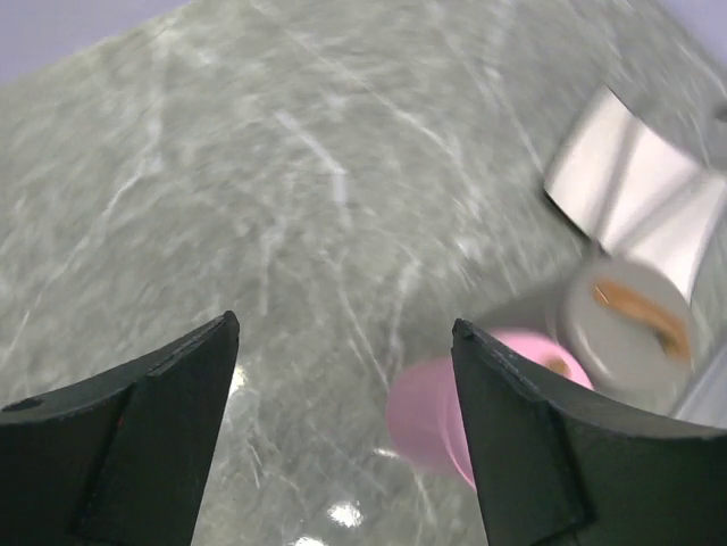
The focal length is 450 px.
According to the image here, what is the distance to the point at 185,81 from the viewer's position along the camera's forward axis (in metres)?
0.472

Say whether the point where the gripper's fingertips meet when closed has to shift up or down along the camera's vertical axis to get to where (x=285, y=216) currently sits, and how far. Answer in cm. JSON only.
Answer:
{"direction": "up", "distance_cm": 7.8}

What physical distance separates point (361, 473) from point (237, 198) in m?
0.288

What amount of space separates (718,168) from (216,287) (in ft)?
2.262

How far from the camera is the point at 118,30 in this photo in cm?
47.0

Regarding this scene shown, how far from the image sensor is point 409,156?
50.8 cm

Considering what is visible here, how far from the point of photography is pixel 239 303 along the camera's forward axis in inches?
16.45

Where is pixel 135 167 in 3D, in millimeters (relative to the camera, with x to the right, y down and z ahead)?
(-222, -106, 433)

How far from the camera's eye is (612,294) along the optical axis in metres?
0.313

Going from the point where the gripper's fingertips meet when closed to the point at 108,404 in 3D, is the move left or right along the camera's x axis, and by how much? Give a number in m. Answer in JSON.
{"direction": "left", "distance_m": 0.039}

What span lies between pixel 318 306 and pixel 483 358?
33.0cm

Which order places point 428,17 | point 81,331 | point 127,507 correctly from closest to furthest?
point 127,507, point 81,331, point 428,17

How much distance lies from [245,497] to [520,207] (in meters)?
0.418

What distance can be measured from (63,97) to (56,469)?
0.495m

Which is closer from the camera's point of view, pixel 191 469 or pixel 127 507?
pixel 127 507

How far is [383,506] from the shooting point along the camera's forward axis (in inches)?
15.54

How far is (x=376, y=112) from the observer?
1.692 feet

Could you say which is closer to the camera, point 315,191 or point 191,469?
point 191,469

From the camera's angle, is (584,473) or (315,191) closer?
(584,473)

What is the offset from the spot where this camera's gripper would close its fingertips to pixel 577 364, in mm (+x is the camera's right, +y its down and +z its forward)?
(150, 41, 146)

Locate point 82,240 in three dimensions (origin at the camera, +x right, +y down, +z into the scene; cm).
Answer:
(-25.5, -3.2, 40.2)

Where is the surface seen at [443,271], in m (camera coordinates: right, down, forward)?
(0.087, -0.005, 0.475)

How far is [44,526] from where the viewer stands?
0.214 feet

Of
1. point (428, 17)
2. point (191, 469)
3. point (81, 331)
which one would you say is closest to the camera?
point (191, 469)

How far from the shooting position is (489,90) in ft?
1.852

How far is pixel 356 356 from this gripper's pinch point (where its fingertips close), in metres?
0.285

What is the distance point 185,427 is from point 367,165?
0.419 m
